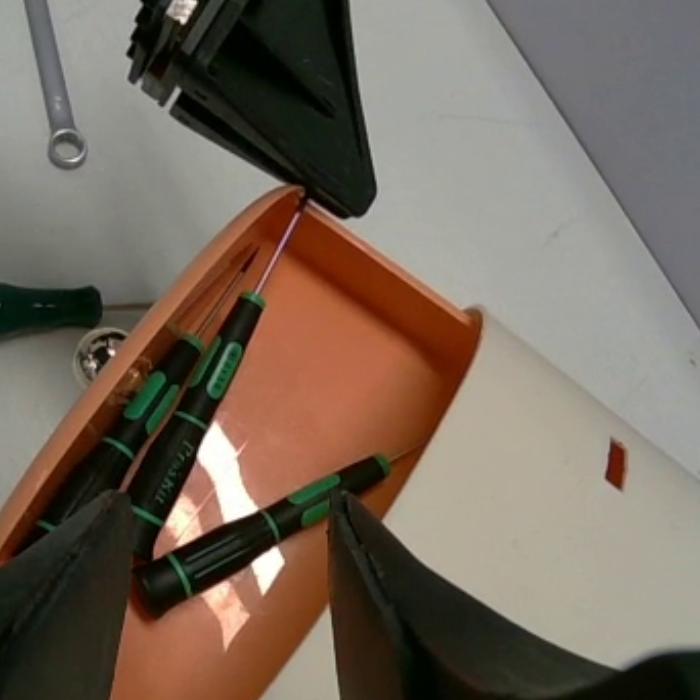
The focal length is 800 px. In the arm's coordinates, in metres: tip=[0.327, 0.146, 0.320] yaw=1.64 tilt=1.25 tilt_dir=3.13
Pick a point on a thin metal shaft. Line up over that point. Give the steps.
Thin metal shaft: pixel (287, 236)
Where the gripper would land: (155, 593)
Offset right in the picture ~ 0.039 m
Offset up in the picture ~ 0.127 m
Picture right, in the arm's axes = (cos(yaw), sin(yaw)) = (cos(1.64), sin(1.64)) = (-0.069, 0.998)
Picture up, in the arm's axes = (-sin(yaw), cos(yaw)) = (-0.998, -0.069)
Move = offset right * picture right + offset up * picture up = 0.039 * (-0.069, 0.998) + 0.127 * (-0.998, -0.069) = (-0.129, 0.030) m
New position = tip + move = (0.327, 0.146) + (-0.129, 0.030) = (0.198, 0.176) m
Length of the move = sqrt((-0.129)**2 + 0.030**2) = 0.132 m
Lined up to begin with (within 0.02 m)? 0.132 >= 0.02, so no
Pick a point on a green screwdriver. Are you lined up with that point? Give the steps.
Green screwdriver: pixel (213, 555)
Where the gripper would land: (155, 593)
Offset right in the picture ~ 0.018 m
Offset up in the picture ~ 0.013 m
Picture right, in the arm's axes = (cos(yaw), sin(yaw)) = (cos(1.64), sin(1.64)) = (-0.069, 0.998)
Picture up, in the arm's axes = (-sin(yaw), cos(yaw)) = (-0.998, -0.069)
Move = offset right * picture right + offset up * picture up = 0.018 * (-0.069, 0.998) + 0.013 * (-0.998, -0.069) = (-0.014, 0.017) m
New position = tip + move = (0.327, 0.146) + (-0.014, 0.017) = (0.313, 0.163) m
Length of the move = sqrt((-0.014)**2 + 0.017**2) = 0.022 m
Lined up (within 0.02 m)? 0.022 >= 0.02, so no
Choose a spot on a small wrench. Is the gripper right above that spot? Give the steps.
Small wrench: pixel (68, 146)
Where the gripper would land: (155, 593)
Offset right in the picture ~ -0.050 m
Offset up in the picture ~ 0.302 m
Picture right, in the arm's axes = (cos(yaw), sin(yaw)) = (cos(1.64), sin(1.64)) = (-0.069, 0.998)
Picture up, in the arm's axes = (-sin(yaw), cos(yaw)) = (-0.998, -0.069)
Move = offset right * picture right + offset up * picture up = -0.050 * (-0.069, 0.998) + 0.302 * (-0.998, -0.069) = (-0.298, -0.071) m
New position = tip + move = (0.327, 0.146) + (-0.298, -0.071) = (0.029, 0.075) m
Length of the move = sqrt((-0.298)**2 + (-0.071)**2) = 0.306 m
Lined up (within 0.02 m)? 0.306 >= 0.02, so no
